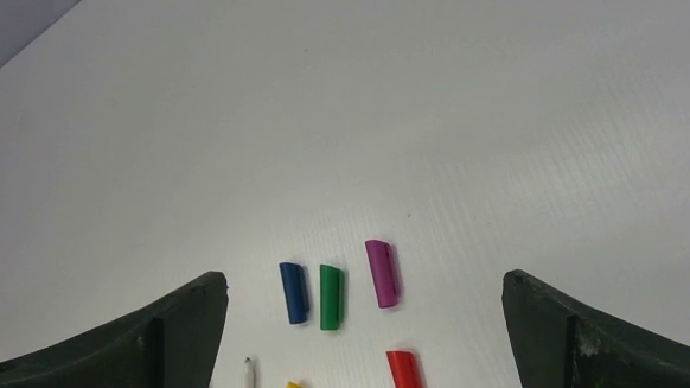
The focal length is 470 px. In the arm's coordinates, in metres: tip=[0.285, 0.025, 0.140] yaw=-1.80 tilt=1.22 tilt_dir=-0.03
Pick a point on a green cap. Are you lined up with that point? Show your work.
Green cap: pixel (331, 275)
Spot straight below the gripper: (476, 315)
Gap right in the image ≈ -0.088 m
Gap up in the image ≈ 0.028 m
Image right, in the arm's axes = (cos(yaw), sin(yaw)) = (cos(-1.80), sin(-1.80)) = (-0.227, -0.974)
Image up, in the arm's axes = (-sin(yaw), cos(yaw)) = (0.974, -0.227)
Move = gap right * image right + gap up * image up = -0.088 * (-0.227, -0.974) + 0.028 * (0.974, -0.227) = (0.047, 0.079) m
Target = tip + move = (0.285, 0.025) + (0.047, 0.079) = (0.332, 0.104) m
Length of the move = sqrt(0.047^2 + 0.079^2) = 0.092 m
Lined up (within 0.02 m)? 0.092 >= 0.02, so no
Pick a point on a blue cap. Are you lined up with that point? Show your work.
Blue cap: pixel (292, 272)
Spot straight below the gripper: (476, 315)
Gap right in the image ≈ -0.119 m
Gap up in the image ≈ 0.033 m
Image right, in the arm's axes = (cos(yaw), sin(yaw)) = (cos(-1.80), sin(-1.80)) = (-0.227, -0.974)
Image up, in the arm's axes = (-sin(yaw), cos(yaw)) = (0.974, -0.227)
Move = gap right * image right + gap up * image up = -0.119 * (-0.227, -0.974) + 0.033 * (0.974, -0.227) = (0.059, 0.108) m
Target = tip + move = (0.285, 0.025) + (0.059, 0.108) = (0.344, 0.133) m
Length of the move = sqrt(0.059^2 + 0.108^2) = 0.123 m
Lined up (within 0.02 m)? 0.123 >= 0.02, so no
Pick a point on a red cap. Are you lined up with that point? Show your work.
Red cap: pixel (402, 362)
Spot straight below the gripper: (476, 315)
Gap right in the image ≈ -0.041 m
Gap up in the image ≈ -0.025 m
Image right, in the arm's axes = (cos(yaw), sin(yaw)) = (cos(-1.80), sin(-1.80)) = (-0.227, -0.974)
Image up, in the arm's axes = (-sin(yaw), cos(yaw)) = (0.974, -0.227)
Move = gap right * image right + gap up * image up = -0.041 * (-0.227, -0.974) + (-0.025) * (0.974, -0.227) = (-0.015, 0.046) m
Target = tip + move = (0.285, 0.025) + (-0.015, 0.046) = (0.270, 0.071) m
Length of the move = sqrt((-0.015)^2 + 0.046^2) = 0.048 m
Lined up (within 0.02 m)? 0.048 >= 0.02, so no
